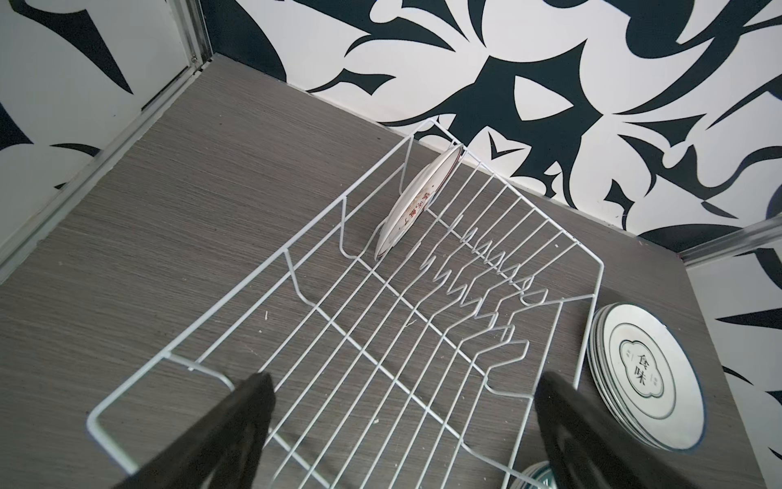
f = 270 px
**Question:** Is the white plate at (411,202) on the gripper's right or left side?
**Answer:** right

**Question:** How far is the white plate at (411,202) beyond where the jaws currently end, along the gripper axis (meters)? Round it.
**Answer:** About 0.20 meters along the axis.

